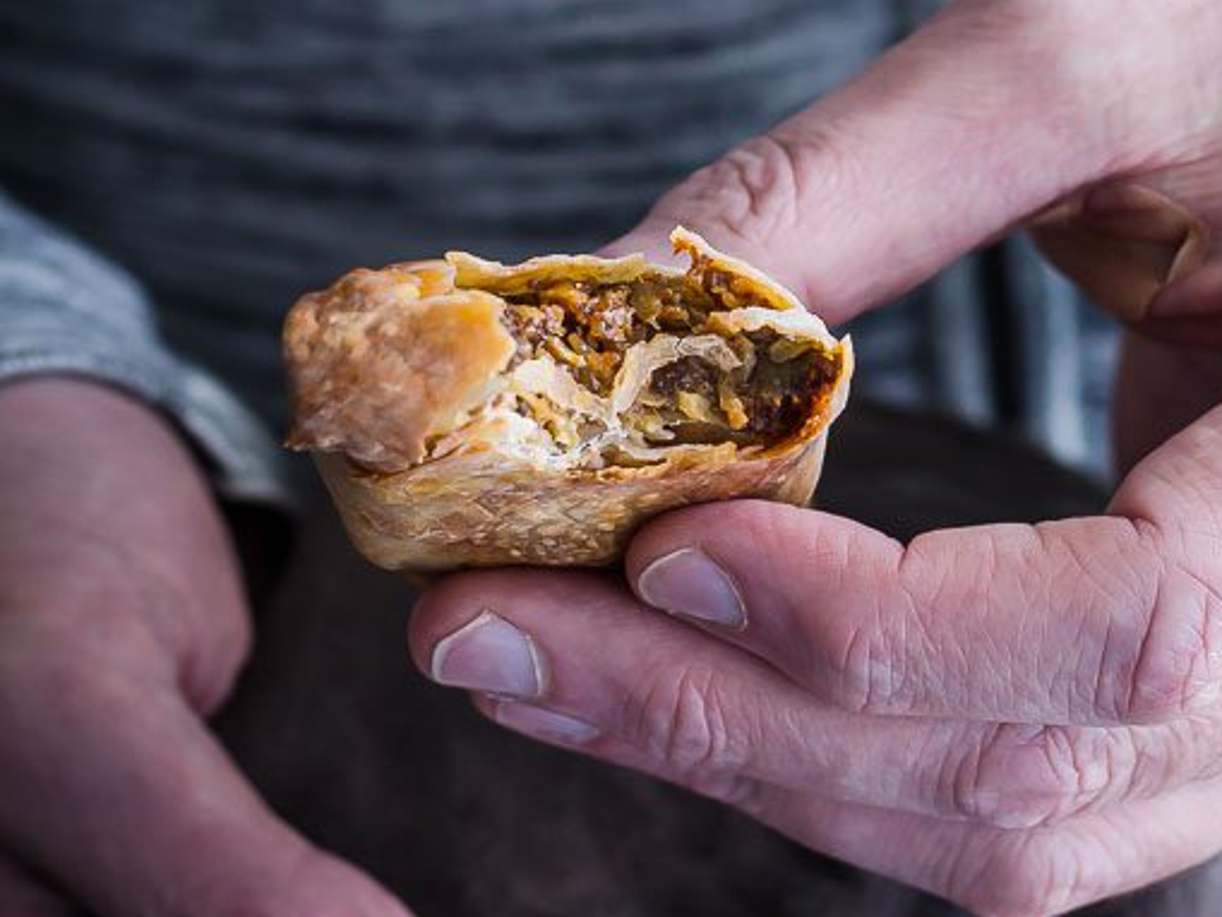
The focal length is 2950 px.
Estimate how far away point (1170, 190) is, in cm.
36.6
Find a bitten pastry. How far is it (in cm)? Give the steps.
Pixel: (553, 399)
Endpoints: (294, 418), (851, 375)
Apparent size = √((851 − 294)² + (418 − 375)²) = 559 px
Physical size ≈ 6.2 cm
Depth = focal length × physical size / apparent size = 2950 × 6.2 / 559 = 32.7 cm
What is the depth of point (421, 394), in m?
0.32
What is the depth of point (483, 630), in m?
0.34
